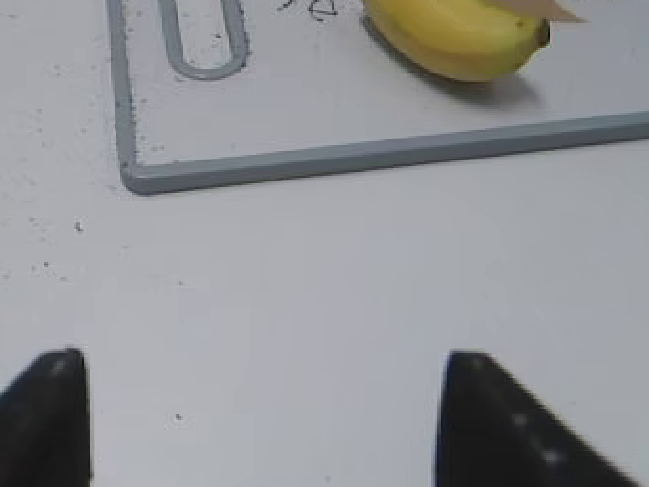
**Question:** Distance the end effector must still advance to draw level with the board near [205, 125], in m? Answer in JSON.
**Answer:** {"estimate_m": 0.307}

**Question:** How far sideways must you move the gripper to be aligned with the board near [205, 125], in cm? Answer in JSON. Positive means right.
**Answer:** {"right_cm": -2.2}

